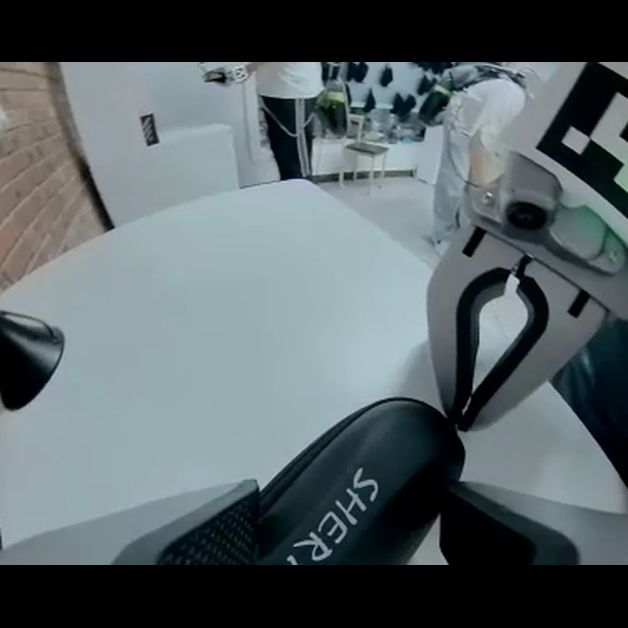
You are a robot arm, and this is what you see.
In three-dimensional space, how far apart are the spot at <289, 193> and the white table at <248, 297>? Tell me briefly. The distance is about 256 millimetres.
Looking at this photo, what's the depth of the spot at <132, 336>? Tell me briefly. The spot at <132, 336> sits about 209 millimetres away.
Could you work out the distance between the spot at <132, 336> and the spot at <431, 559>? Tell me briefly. 283 millimetres or so.
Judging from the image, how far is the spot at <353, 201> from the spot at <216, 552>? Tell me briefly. Just about 2533 millimetres.
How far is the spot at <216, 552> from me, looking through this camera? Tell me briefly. That's 61 millimetres.
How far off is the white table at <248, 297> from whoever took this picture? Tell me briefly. Maybe 238 millimetres.
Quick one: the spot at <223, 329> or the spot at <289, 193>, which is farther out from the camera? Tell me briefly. The spot at <289, 193> is more distant.
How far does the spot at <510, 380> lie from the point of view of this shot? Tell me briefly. Approximately 107 millimetres.
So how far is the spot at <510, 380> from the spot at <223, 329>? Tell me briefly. roughly 208 millimetres
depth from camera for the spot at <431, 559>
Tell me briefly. Depth: 91 millimetres.
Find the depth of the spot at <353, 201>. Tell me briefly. Around 2298 millimetres.
